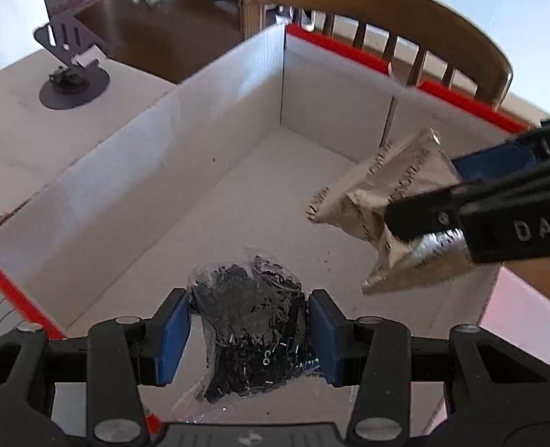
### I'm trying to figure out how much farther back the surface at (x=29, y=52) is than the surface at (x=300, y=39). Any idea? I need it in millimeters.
~772mm

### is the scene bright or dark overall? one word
bright

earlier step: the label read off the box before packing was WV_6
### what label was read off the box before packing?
the label read off the box was WV_6.

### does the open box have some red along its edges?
yes, it does

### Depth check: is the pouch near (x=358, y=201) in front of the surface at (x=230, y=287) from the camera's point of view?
Nope

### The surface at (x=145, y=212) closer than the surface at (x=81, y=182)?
Nope

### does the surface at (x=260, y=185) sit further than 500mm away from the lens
Nope

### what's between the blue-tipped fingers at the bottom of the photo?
a shiny black crumpled packet

